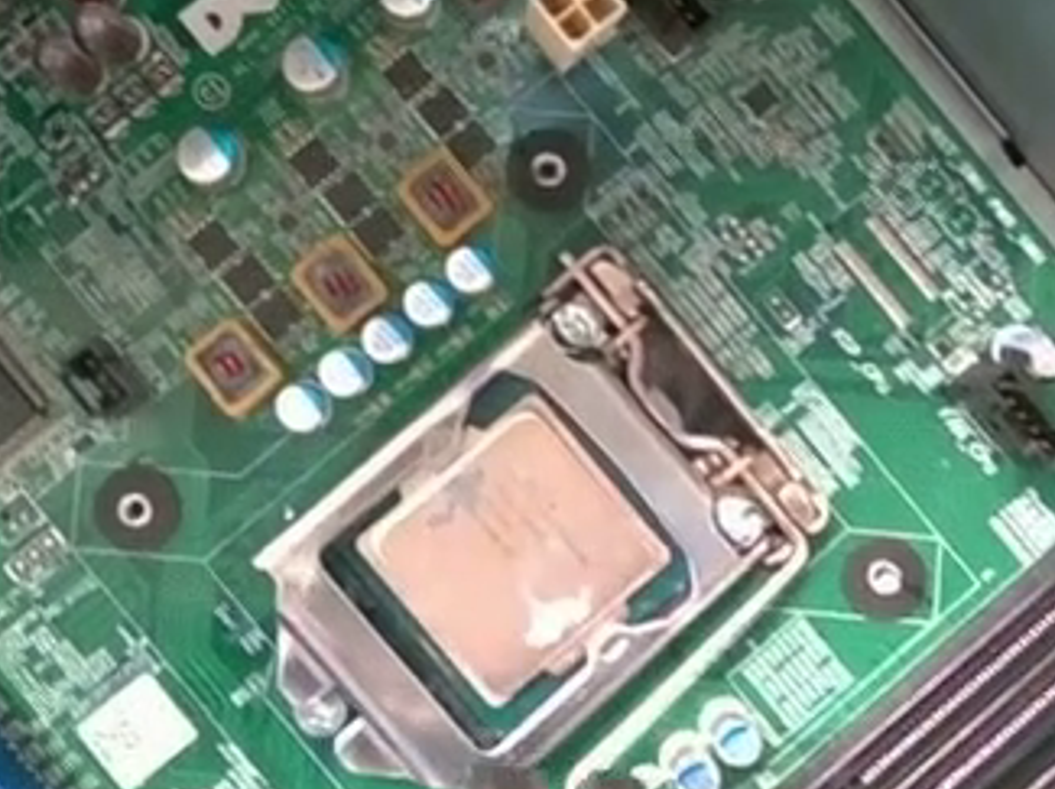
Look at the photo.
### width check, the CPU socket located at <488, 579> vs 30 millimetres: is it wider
Yep

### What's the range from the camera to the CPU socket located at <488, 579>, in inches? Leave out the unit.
6.8

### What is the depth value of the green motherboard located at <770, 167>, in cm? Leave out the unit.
18.2

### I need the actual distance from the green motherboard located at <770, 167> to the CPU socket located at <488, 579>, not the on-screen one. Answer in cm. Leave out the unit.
7.0

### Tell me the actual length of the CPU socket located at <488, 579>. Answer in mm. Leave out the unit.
75

